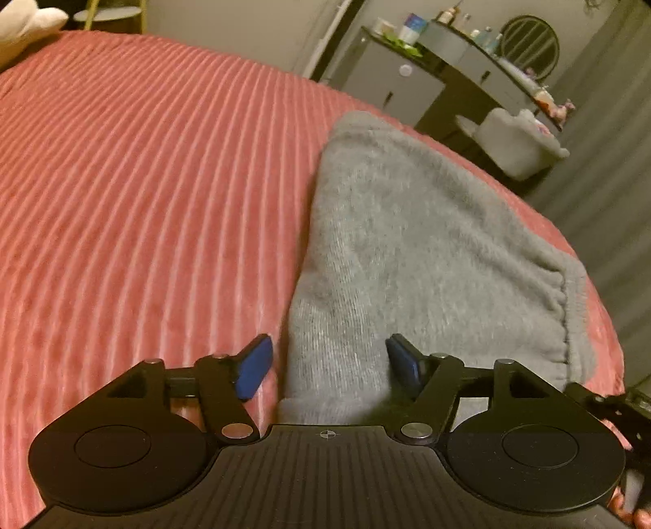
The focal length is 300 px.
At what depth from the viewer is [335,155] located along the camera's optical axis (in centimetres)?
20.6

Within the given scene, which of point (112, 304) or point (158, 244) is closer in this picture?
point (112, 304)

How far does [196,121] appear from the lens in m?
0.24

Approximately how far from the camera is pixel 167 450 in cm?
5.0

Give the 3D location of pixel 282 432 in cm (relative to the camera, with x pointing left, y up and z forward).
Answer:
(1.0, -3.7, 6.2)

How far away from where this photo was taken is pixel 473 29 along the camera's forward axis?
1082 millimetres

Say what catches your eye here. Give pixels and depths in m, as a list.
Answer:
- pink ribbed cover (143, 183): 0.180 m
- soft grey fleece pants (427, 252): 0.184 m

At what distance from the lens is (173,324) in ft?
0.47

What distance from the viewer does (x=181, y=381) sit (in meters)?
0.09

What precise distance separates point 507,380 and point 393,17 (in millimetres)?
1679

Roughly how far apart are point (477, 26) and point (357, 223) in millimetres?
1703

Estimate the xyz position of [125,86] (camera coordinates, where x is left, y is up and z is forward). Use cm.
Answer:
(21.1, 19.2, 22.4)

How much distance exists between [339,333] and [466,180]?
0.576ft

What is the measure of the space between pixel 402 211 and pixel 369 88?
4.017ft

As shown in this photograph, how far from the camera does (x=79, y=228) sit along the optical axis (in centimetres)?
14.0

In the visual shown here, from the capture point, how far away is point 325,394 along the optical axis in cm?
11.7

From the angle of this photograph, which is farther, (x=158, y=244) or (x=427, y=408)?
(x=158, y=244)

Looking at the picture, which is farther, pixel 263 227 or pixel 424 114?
pixel 424 114
